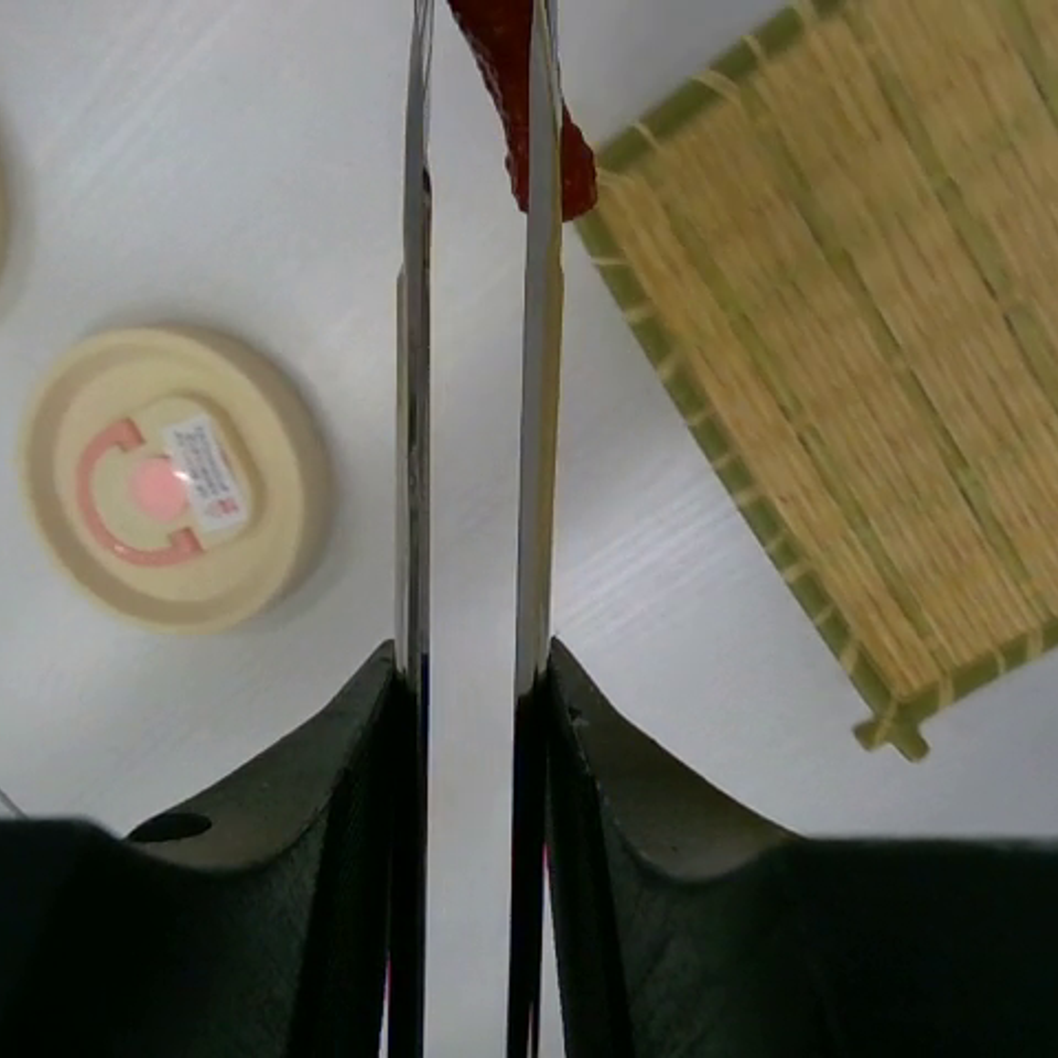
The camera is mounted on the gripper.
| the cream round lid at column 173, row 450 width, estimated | 117 millimeters |
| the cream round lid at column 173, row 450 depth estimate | 305 millimeters |
